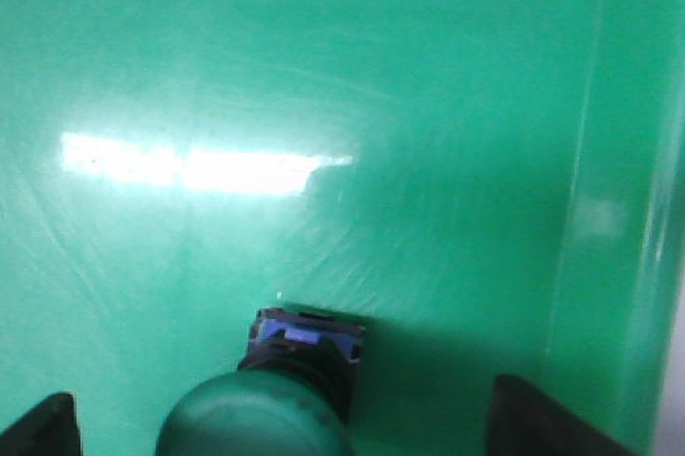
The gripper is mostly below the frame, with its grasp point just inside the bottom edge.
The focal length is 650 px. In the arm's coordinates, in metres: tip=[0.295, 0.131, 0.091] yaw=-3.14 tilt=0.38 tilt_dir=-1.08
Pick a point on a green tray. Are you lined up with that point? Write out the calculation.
Green tray: pixel (130, 153)
Spot straight below the gripper: (296, 429)
Gap right in the picture ≈ -0.064 m
Gap up in the picture ≈ 0.063 m
Picture right, in the arm's axes = (cos(yaw), sin(yaw)) = (cos(-3.14), sin(-3.14)) = (-1.000, -0.002)
Picture up, in the arm's axes = (-sin(yaw), cos(yaw)) = (0.002, -1.000)
Move = gap right × picture right + gap up × picture up = -0.064 × (-1.000, -0.002) + 0.063 × (0.002, -1.000) = (0.064, -0.063) m
New position = tip + move = (0.295, 0.131) + (0.064, -0.063) = (0.359, 0.068) m
Length of the move = √(0.064² + (-0.063)²) = 0.090 m
Lined up (within 0.02 m)? 0.090 ≥ 0.02, so no
